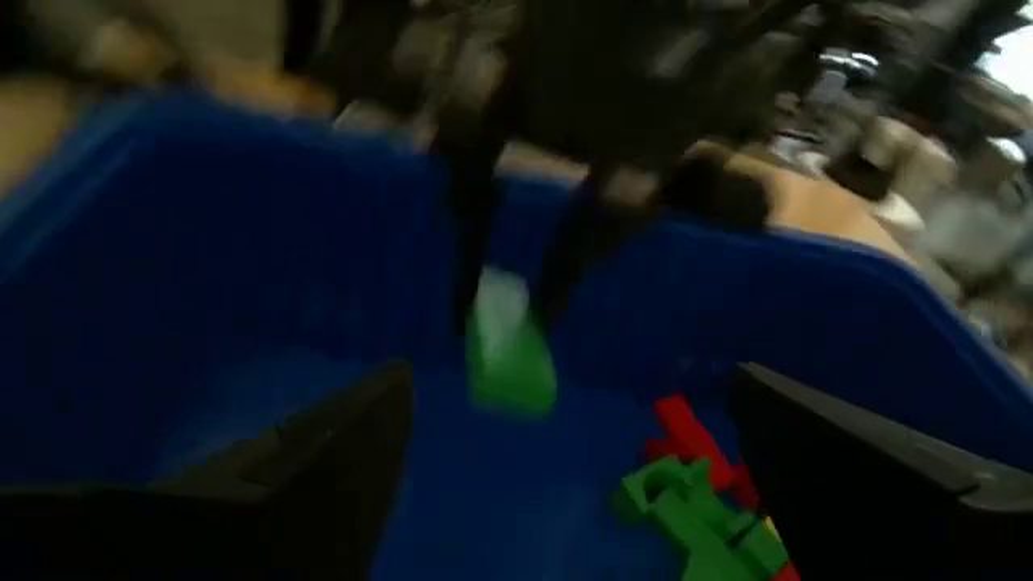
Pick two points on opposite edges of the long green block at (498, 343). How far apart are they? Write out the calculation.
Real size ≈ 3.1 cm
Edges: (466, 346), (545, 340)
Apparent size = √((545 - 466)² + (346 - 340)²) = 79 px
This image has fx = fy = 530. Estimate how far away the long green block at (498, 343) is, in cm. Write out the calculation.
Distance = focal length · real size / apparent size = 530 · 3.1 / 79 = 20.8 cm
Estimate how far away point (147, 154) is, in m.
0.30
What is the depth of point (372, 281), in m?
0.39
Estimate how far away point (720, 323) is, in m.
0.44
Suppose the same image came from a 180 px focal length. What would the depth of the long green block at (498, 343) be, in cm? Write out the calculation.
Distance = focal length · real size / apparent size = 180 · 3.1 / 79 = 7.1 cm
